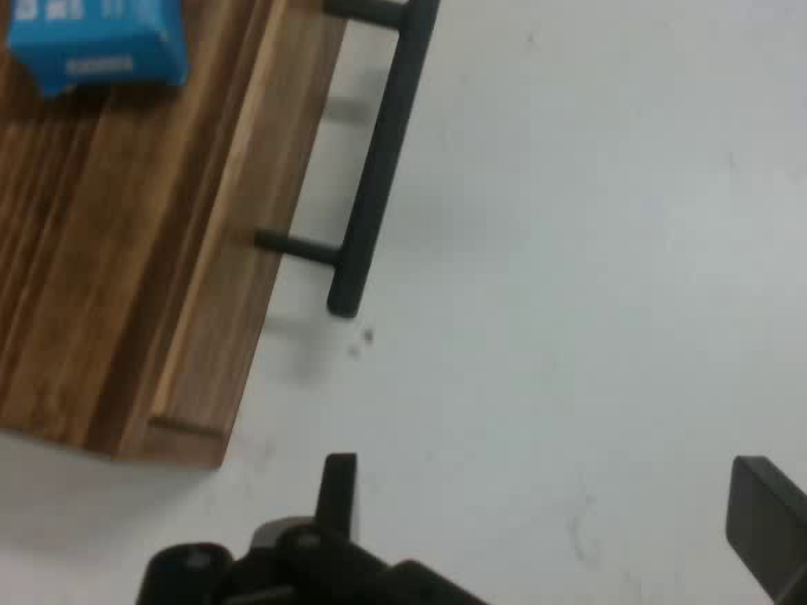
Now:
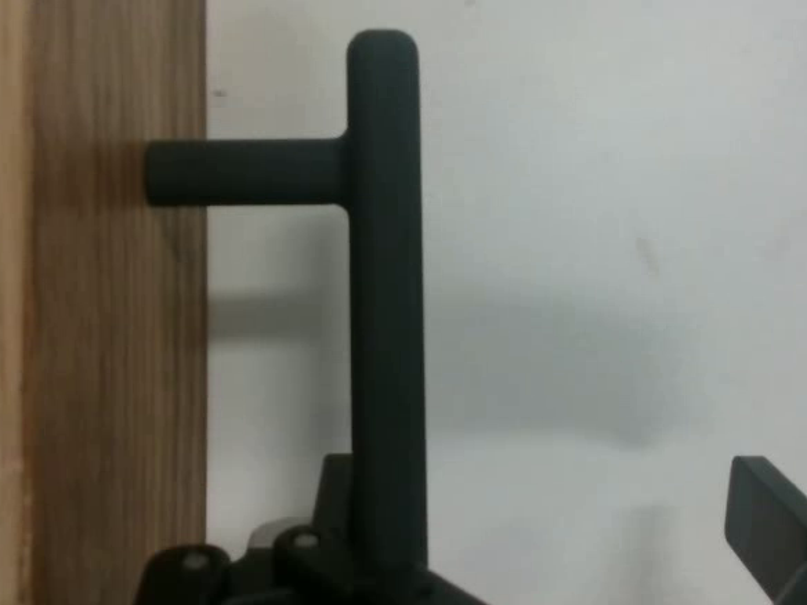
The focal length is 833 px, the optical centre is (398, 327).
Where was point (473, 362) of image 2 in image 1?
[641, 186]
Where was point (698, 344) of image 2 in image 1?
[763, 203]
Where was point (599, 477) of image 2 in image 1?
[694, 258]
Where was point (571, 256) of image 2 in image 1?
[706, 145]
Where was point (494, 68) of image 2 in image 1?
[687, 44]
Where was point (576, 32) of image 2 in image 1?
[734, 36]
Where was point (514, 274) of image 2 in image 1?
[674, 147]
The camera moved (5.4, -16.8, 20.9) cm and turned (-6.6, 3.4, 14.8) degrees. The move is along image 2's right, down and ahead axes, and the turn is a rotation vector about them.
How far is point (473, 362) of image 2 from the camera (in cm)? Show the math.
In image 1: (641, 186)
Lens distortion: small
With the camera's turn undone = (641, 186) rotated by (6.6, -3.4, -14.8) degrees = (538, 36)
Shift in y = 36 - 362 = -326 px
Pixels from centre = 36 - 327 = -291 px
Depth = (focal length * move down - pixels from centre * move ahead) / shift = (833 * (-16.8) - (-291) * 20.9) / (-326) = (-13994.4 - (-6081.9)) / (-326) = -7912.5 / (-326) = 24.3 cm
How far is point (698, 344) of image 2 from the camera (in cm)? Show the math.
In image 1: (763, 203)
Lens distortion: small
With the camera's turn undone = (763, 203) rotated by (6.6, -3.4, -14.8) degrees = (660, 23)
Shift in y = 23 - 344 = -321 px
Pixels from centre = 23 - 327 = -304 px
Depth = (focal length * move down - pixels from centre * move ahead) / shift = (833 * (-16.8) - (-304) * 20.9) / (-321) = (-13994.4 - (-6353.6)) / (-321) = -7640.8 / (-321) = 23.8 cm
